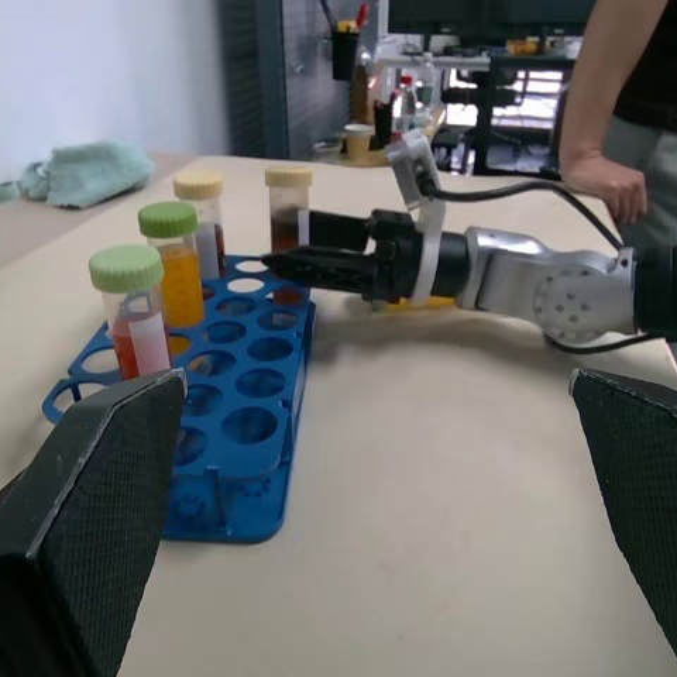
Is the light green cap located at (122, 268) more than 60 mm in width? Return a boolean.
false
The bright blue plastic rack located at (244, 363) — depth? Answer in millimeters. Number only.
321
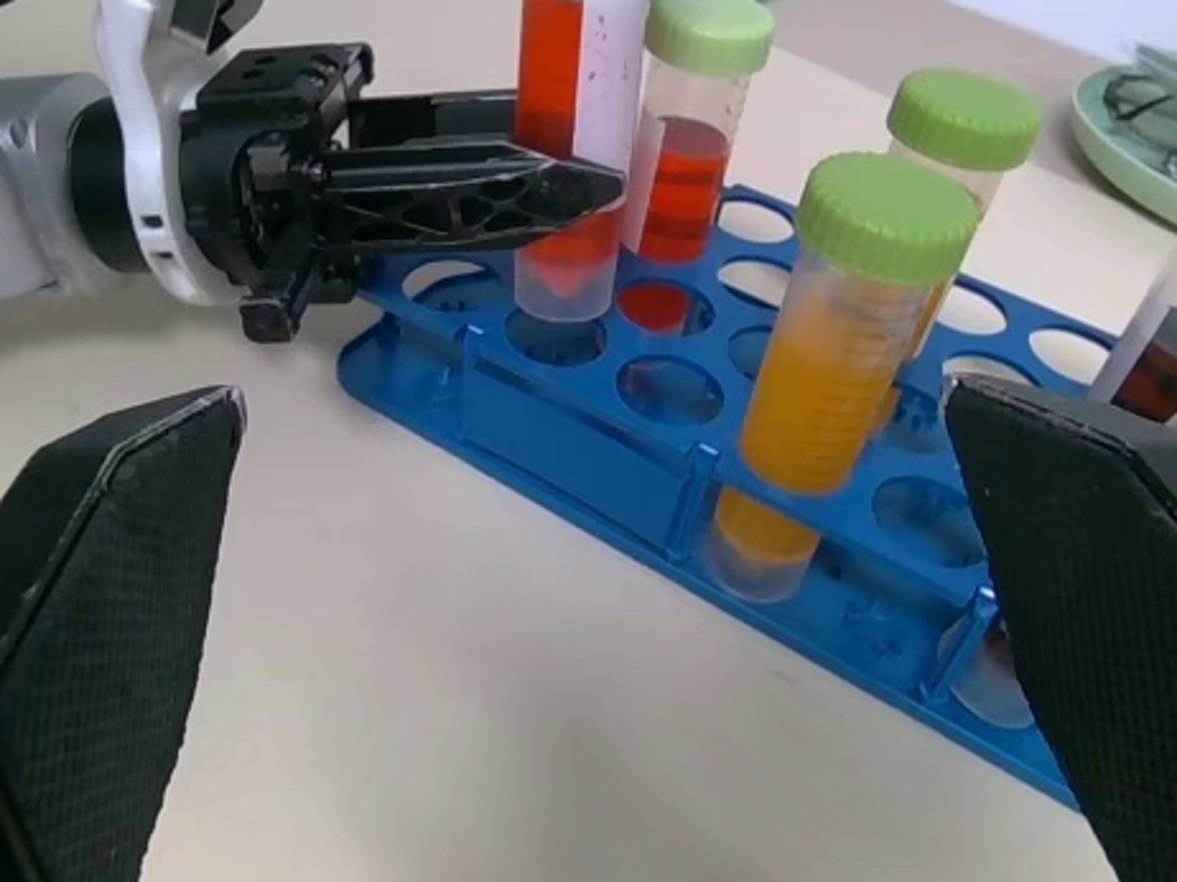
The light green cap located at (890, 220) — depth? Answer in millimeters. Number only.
193
